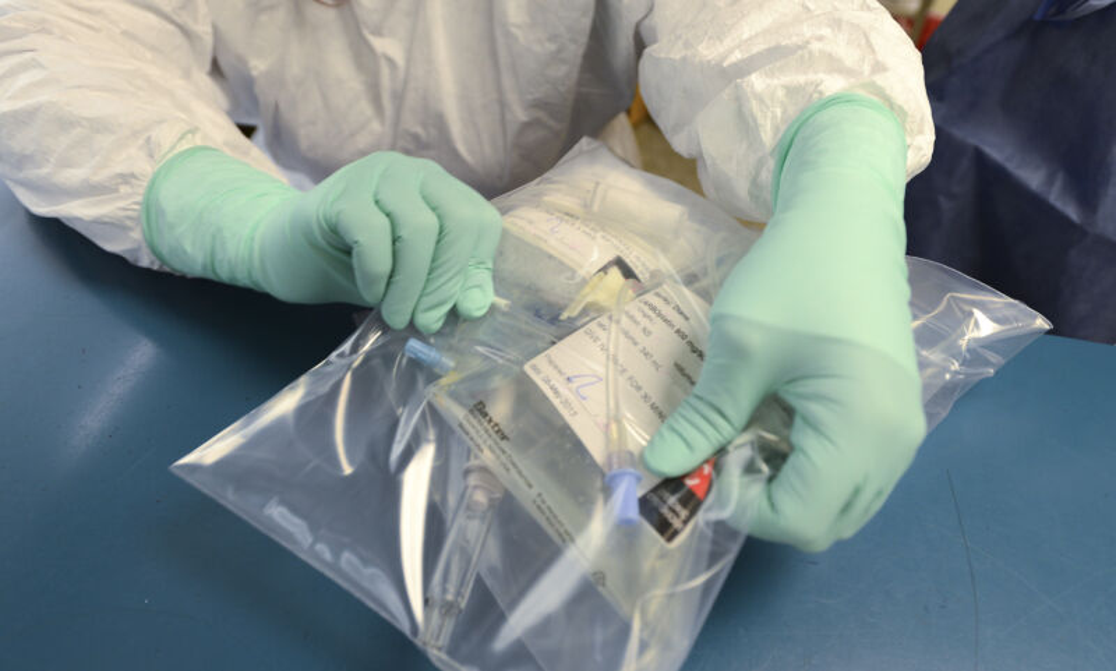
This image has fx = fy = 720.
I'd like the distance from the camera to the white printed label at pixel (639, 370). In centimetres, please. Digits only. 38.5
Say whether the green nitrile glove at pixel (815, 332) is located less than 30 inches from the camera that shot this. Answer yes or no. yes
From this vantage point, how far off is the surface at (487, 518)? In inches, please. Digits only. 14.5
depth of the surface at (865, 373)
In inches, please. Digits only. 13.2
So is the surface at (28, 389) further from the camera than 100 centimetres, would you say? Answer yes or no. no
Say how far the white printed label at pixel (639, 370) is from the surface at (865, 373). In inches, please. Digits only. 4.4
